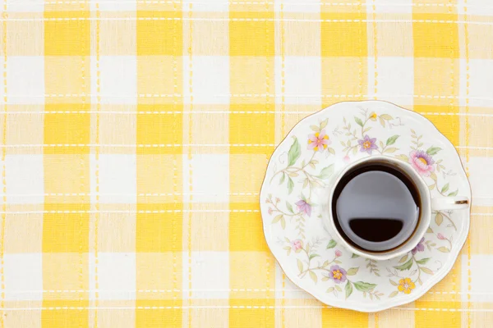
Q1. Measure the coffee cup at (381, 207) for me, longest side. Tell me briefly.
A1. It comes to about 9.7 cm.

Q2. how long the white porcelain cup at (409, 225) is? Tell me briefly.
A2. I make the white porcelain cup at (409, 225) about 9.4 cm.

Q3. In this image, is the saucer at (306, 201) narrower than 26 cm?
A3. yep

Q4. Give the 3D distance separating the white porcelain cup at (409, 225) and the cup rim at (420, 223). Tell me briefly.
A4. They're about 1.1 cm apart.

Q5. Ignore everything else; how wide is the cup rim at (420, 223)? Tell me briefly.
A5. 6.8 cm or so.

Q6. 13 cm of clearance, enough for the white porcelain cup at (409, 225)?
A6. yep

